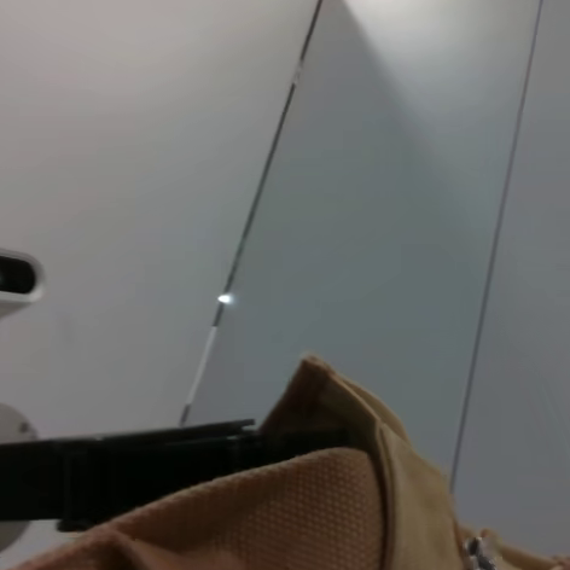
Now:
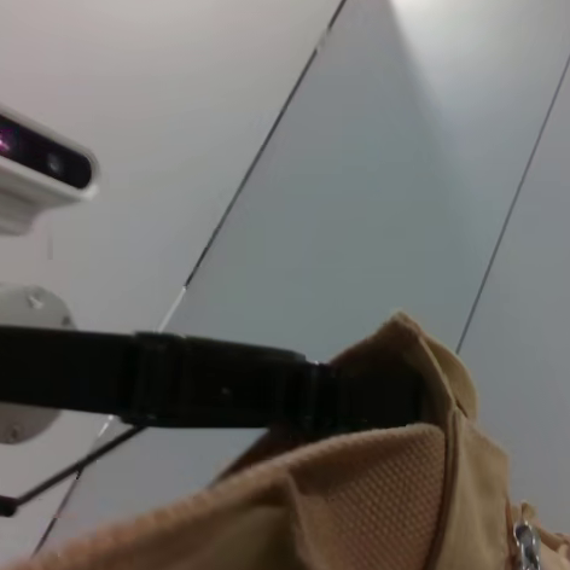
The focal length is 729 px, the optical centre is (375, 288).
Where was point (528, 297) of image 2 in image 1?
[539, 284]
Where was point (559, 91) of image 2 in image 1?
[532, 68]
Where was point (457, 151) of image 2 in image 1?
[443, 152]
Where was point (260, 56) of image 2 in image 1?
[239, 102]
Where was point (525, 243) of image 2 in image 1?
[526, 230]
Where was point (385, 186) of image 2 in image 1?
[382, 202]
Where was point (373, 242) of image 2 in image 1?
[380, 260]
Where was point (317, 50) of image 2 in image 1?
[294, 84]
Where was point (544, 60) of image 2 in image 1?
[511, 41]
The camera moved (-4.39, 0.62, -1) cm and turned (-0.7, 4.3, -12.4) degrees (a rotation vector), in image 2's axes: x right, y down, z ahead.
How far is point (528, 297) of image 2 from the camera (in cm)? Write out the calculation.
In image 1: (539, 284)
Lens distortion: small
Without the rotation = (539, 284) rotated by (0.7, -4.3, 12.4) degrees = (481, 304)
Parallax in x = 481 - 528 = -47 px
Pixels from centre = 481 - 375 = 106 px
Depth = (focal length * move right - pixels from centre * move ahead) / parallax = (729 * (-4.39) - 106 * (-1)) / (-47) = (-3200.31 - (-106)) / (-47) = -3094.31 / (-47) = 65.8 cm
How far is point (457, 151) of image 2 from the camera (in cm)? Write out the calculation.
In image 1: (443, 152)
Lens distortion: small
Without the rotation = (443, 152) rotated by (0.7, -4.3, 12.4) degrees = (417, 155)
Parallax in x = 417 - 457 = -40 px
Pixels from centre = 417 - 375 = 42 px
Depth = (focal length * move right - pixels from centre * move ahead) / parallax = (729 * (-4.39) - 42 * (-1)) / (-40) = (-3200.31 - (-42)) / (-40) = -3158.31 / (-40) = 79.0 cm
